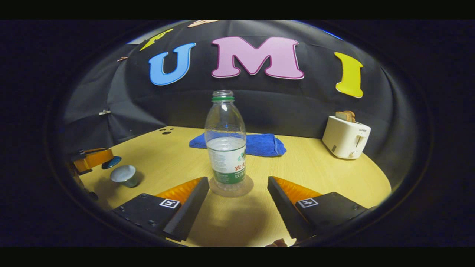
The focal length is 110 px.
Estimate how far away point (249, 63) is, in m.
0.339
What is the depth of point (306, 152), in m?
0.360
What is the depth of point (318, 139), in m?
0.476
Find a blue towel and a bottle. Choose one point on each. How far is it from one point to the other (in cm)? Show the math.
Blue towel: pixel (264, 145), depth ≈ 38.5 cm
Bottle: pixel (225, 128), depth ≈ 15.6 cm
Difference across the image ≈ 11.7 cm
Depth difference = 38.5 − 15.6 = 22.9 cm
Total distance = √(difference across the image² + depth difference²) = √(11.7² + 22.9²) = 25.7 cm
